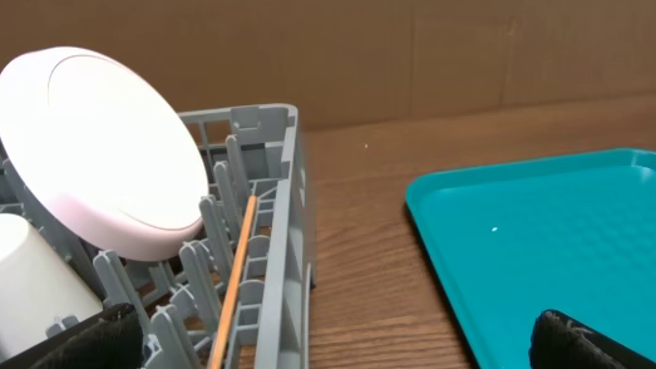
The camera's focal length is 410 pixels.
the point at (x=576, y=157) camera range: 44.7 centimetres.
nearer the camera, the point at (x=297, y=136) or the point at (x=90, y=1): The point at (x=297, y=136).
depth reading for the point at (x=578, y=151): 49.3 centimetres.
